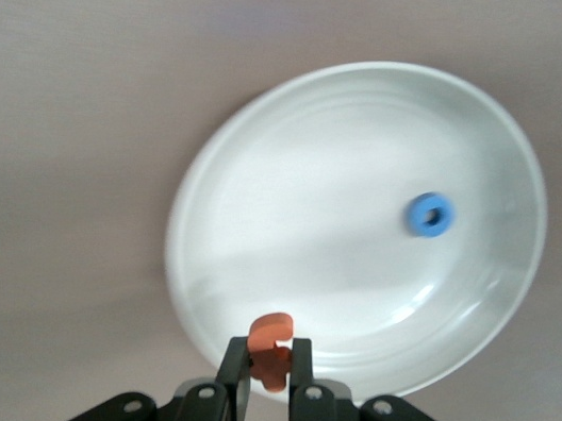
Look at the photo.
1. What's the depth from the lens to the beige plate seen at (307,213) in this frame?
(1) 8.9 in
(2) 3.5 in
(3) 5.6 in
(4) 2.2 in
(1)
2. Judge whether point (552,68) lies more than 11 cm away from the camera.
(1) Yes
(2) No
(1)
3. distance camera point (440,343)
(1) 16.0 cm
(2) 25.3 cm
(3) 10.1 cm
(2)
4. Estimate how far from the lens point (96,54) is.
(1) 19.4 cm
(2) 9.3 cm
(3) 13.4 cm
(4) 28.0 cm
(1)
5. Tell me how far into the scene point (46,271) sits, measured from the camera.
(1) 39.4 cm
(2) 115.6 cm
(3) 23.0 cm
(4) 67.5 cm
(3)
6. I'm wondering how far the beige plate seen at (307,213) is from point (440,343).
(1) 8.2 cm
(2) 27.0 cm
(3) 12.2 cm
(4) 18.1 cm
(3)
